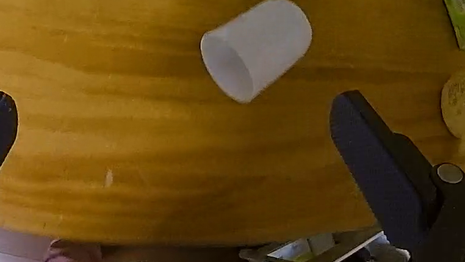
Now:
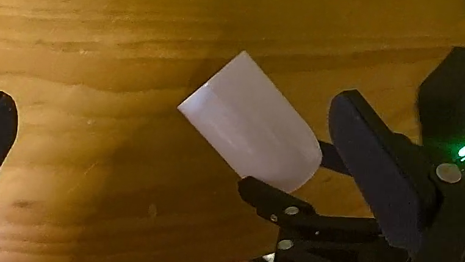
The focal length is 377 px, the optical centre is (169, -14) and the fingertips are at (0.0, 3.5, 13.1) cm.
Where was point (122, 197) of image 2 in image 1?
[84, 160]
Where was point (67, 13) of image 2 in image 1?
[59, 8]
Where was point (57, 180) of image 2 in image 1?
[28, 137]
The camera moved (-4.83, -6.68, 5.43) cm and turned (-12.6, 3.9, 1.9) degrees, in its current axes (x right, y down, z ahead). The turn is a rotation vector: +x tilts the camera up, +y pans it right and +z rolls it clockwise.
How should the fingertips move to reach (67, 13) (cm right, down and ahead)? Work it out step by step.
Same point in image 1: (59, 8)
Lens distortion: small
With the camera's turn undone = (59, 8) rotated by (12.6, -3.9, -1.9) degrees = (29, -72)
Parallax in y = -72 - 13 = -85 px
Pixels from centre = -72 - (-14) = -58 px
Depth = (focal length * move down - pixels from centre * move ahead) / parallax = (377 * (-6.68) - (-58) * 5.43) / (-85) = (-2518.36 - (-314.94)) / (-85) = -2203.42 / (-85) = 25.9 cm
Right of the camera ~ -7.2 cm
Down from the camera ~ 1.9 cm
From the fingertips = (right, down, depth) - fingertips = (-7.2, 1.9, 25.9) - (0.0, 3.5, 13.1) = (-7.2, -1.6, 12.8) cm
Between the fingers? no
